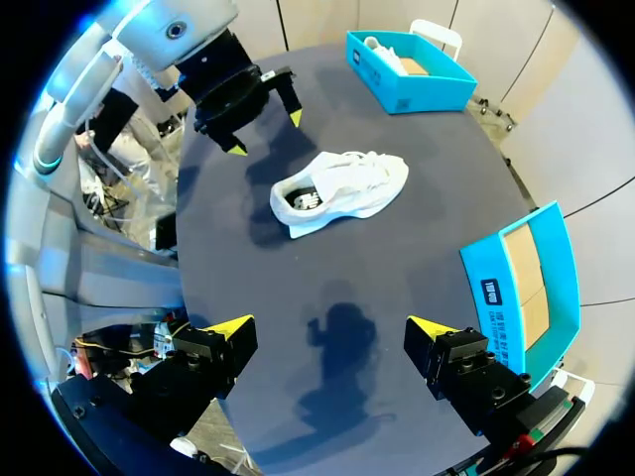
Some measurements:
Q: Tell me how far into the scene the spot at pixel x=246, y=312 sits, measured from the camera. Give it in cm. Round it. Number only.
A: 39
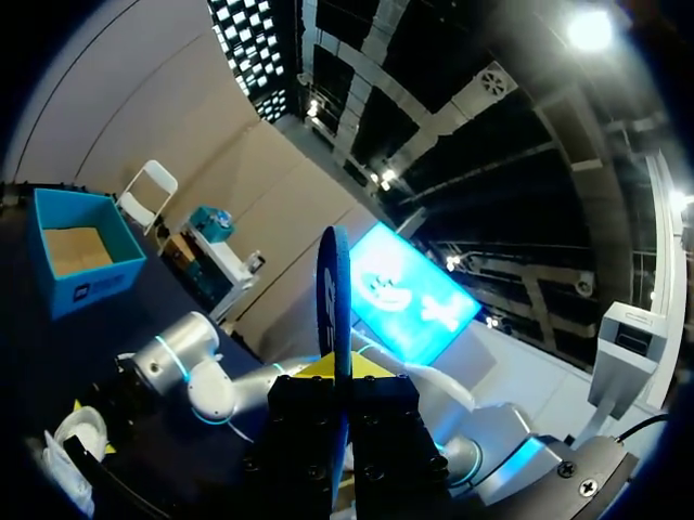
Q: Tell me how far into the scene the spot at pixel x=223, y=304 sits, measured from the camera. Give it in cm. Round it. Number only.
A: 165
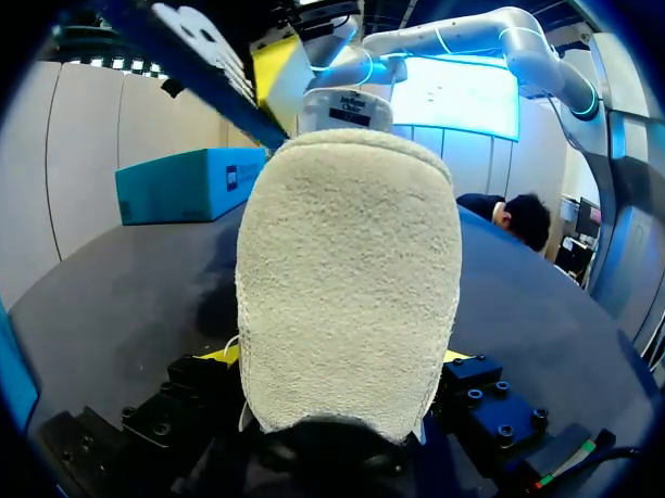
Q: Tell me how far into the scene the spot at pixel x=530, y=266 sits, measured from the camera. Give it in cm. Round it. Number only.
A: 27
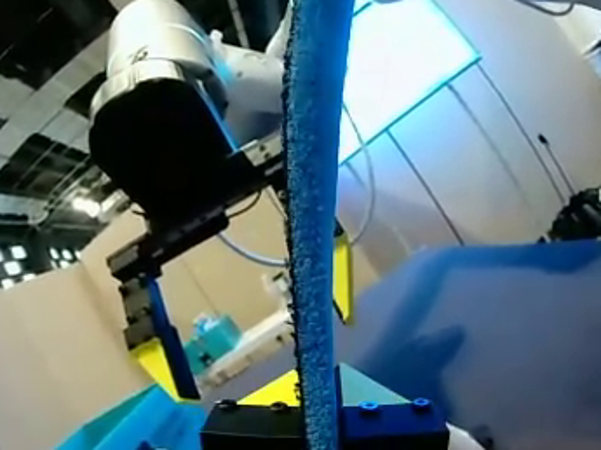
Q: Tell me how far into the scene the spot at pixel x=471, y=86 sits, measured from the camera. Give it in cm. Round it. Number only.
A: 207
